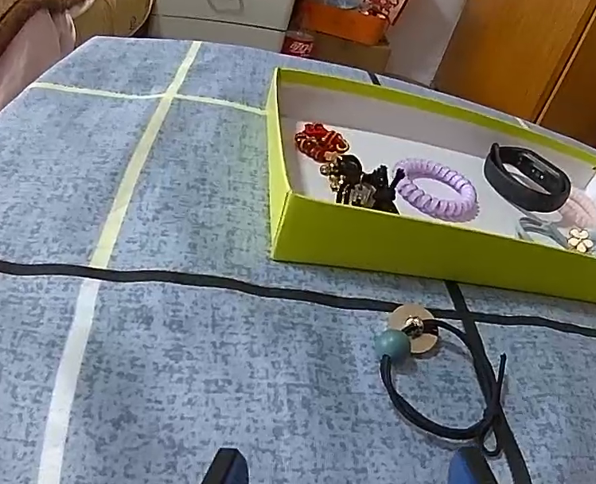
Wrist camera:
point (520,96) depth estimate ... 114.5 cm
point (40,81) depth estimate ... 29.4 cm
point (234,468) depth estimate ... 10.4 cm
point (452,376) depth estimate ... 18.0 cm
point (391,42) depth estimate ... 175.4 cm
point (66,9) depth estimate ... 80.3 cm
